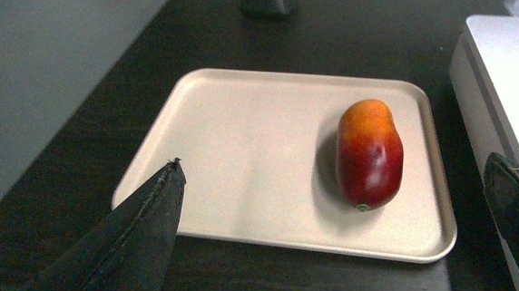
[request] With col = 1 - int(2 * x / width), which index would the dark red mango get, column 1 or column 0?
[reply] column 0
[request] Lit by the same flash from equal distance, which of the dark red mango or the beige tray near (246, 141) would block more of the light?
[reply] the beige tray
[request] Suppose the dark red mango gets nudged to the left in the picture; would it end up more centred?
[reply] yes
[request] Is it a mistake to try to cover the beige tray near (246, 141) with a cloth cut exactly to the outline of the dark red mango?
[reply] yes
